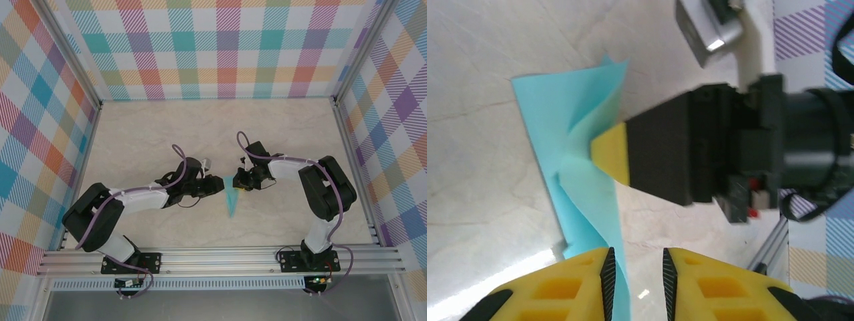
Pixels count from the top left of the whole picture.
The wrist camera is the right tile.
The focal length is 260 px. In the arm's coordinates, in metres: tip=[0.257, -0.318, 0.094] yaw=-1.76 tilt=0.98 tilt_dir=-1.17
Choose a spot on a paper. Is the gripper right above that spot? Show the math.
Paper: at (580, 166)
Where the gripper would land: (529, 230)
Gap right in the image ≈ 0.032 m
Gap up in the image ≈ 0.034 m
Image right, in the arm's axes = (cos(yaw), sin(yaw)) = (cos(-1.76), sin(-1.76)) = (-0.188, -0.982)
Image up, in the arm's axes = (-sin(yaw), cos(yaw)) = (0.982, -0.188)
Move = gap right · image right + gap up · image up = 0.032 · (-0.188, -0.982) + 0.034 · (0.982, -0.188) = (0.027, -0.038) m
Target = tip + move = (0.257, -0.318) + (0.027, -0.038) = (0.284, -0.356) m
Distance to move = √(0.027² + (-0.038)²) = 0.047 m
Lined up (within 0.02 m)? 0.047 ≥ 0.02, so no
